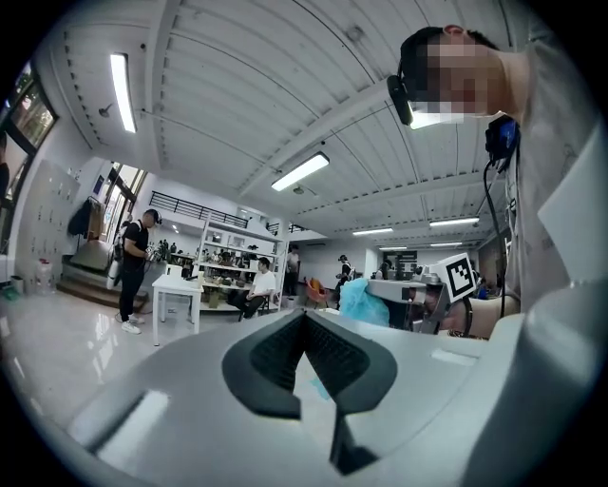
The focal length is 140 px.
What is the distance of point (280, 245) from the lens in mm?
3928

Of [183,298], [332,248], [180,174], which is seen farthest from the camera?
[332,248]

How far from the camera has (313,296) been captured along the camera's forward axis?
4.36 meters

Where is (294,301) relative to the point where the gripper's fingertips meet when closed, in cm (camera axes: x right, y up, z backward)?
(-22.1, -184.8, -403.7)

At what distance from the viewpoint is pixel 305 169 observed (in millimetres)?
1880

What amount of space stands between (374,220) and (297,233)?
2779 millimetres

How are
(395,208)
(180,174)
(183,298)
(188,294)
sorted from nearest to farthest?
(188,294) → (183,298) → (180,174) → (395,208)

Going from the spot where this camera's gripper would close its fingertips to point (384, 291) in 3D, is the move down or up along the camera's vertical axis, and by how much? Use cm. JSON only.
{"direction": "down", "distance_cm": 3.1}

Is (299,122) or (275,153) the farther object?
(275,153)

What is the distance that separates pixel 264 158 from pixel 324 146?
1041 mm

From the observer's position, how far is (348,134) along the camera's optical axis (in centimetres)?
157.5

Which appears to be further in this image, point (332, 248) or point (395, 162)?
point (332, 248)

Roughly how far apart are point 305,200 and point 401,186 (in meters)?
2.25

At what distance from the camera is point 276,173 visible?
2621mm

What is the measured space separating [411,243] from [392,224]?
132.5cm

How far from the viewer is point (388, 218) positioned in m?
3.88

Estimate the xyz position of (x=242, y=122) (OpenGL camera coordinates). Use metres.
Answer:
(-0.782, 1.550, -1.505)

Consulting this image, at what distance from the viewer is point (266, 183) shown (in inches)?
119.06

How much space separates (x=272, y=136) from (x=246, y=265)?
2.55 meters

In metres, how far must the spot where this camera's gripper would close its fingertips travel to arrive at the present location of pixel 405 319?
0.22

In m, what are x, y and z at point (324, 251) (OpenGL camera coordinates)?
(0.884, -0.479, -5.596)

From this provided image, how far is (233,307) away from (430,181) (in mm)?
4592

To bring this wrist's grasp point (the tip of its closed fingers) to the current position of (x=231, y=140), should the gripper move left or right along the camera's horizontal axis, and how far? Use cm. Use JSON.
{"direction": "left", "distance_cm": 109.5}

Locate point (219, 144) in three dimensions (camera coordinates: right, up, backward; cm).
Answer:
(-132.4, 154.1, -188.2)

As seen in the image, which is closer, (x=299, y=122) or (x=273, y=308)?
(x=299, y=122)

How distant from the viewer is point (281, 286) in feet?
11.98

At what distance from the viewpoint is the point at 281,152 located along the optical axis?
193.9 centimetres
